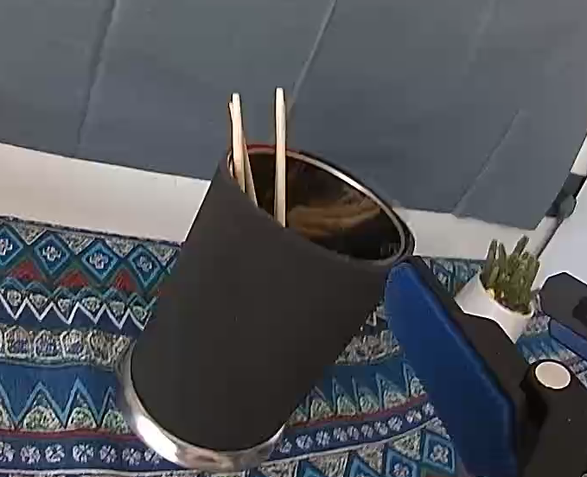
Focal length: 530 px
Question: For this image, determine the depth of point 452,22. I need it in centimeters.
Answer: 54.0

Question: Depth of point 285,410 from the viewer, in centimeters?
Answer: 29.3

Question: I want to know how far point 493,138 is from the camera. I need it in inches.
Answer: 27.2

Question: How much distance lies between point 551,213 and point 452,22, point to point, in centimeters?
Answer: 50.5

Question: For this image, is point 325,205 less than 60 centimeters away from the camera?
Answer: yes

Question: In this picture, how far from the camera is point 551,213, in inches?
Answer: 35.4

